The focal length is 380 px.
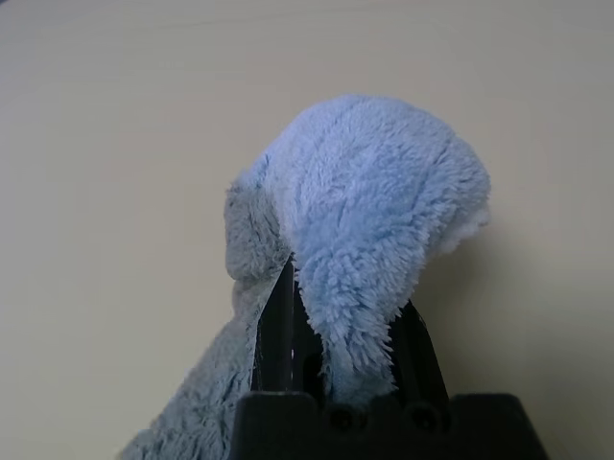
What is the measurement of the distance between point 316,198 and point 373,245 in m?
0.017

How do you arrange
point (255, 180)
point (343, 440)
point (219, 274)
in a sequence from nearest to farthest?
1. point (343, 440)
2. point (255, 180)
3. point (219, 274)

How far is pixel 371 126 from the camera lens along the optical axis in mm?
91

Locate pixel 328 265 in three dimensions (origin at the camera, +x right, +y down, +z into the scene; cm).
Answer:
(0.6, 0.8, 8.0)

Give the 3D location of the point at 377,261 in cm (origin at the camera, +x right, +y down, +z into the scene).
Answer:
(1.6, 0.7, 7.9)

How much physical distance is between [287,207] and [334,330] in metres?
0.031

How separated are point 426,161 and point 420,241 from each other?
1.9 centimetres

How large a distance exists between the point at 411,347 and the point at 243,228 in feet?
0.214

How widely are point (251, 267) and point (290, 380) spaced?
53 millimetres

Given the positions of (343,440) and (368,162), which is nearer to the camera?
(343,440)

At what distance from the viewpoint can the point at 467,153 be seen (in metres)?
0.089

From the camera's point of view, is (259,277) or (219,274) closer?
(259,277)

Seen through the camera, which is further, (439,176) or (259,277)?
(259,277)

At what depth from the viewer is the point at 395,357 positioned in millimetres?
78

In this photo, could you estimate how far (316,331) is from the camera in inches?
3.12

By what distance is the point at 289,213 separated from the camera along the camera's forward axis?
0.294ft

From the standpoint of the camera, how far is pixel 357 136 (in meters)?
0.091

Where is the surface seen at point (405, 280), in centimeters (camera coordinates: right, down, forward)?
(2.2, 1.1, 8.0)

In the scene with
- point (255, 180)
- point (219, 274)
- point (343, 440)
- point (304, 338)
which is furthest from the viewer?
point (219, 274)

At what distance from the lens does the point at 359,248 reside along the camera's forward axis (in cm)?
8.0

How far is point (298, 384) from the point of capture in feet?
0.240

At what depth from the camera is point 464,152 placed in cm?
8.9
